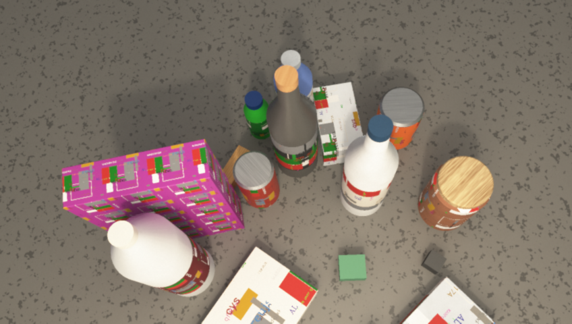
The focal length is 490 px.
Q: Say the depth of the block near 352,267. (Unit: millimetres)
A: Looking through the camera, the block near 352,267 is about 801 millimeters away.
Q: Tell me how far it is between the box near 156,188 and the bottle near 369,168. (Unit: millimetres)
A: Going straight from the box near 156,188 to the bottle near 369,168 covers 280 millimeters.
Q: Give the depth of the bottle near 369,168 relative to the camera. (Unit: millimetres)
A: From the viewpoint of this photo, the bottle near 369,168 is 663 millimeters away.
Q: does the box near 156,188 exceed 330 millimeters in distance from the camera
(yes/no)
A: yes
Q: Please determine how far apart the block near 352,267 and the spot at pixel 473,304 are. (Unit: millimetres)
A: The spot at pixel 473,304 lies at a distance from the block near 352,267 of about 193 millimeters.
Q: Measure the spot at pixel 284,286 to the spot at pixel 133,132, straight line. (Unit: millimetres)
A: distance from the spot at pixel 284,286 to the spot at pixel 133,132 is roughly 418 millimeters
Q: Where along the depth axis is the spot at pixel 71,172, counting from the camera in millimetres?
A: Along the camera's viewing axis, the spot at pixel 71,172 is 612 millimeters out.
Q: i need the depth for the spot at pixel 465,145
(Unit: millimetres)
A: In this image, the depth of the spot at pixel 465,145 is roughly 891 millimeters.
